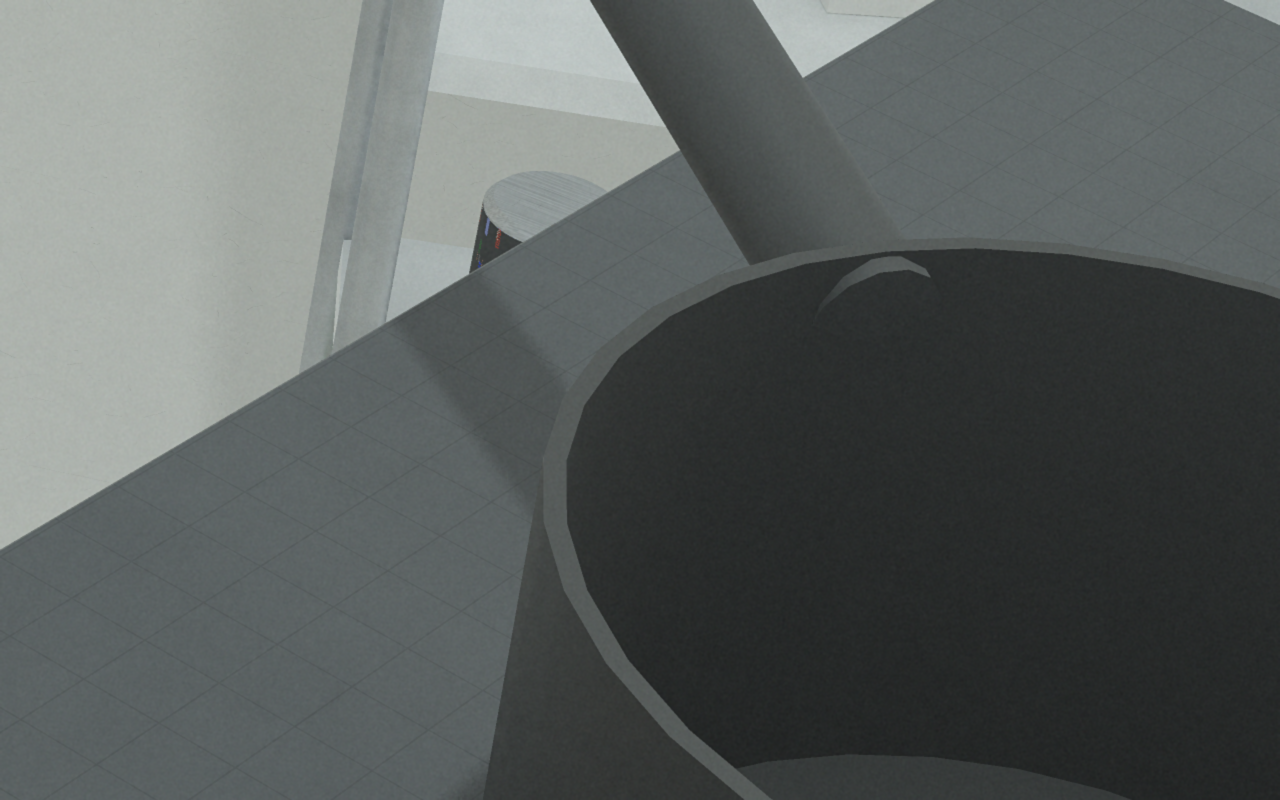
From the viewpoint of this photo, the surface at (721, 735) is 25.1 inches away.
Between the surface at (604, 631) and the surface at (790, 253), the lens is nearest to the surface at (604, 631).
The picture puts the surface at (703, 701) at a depth of 24.9 inches.
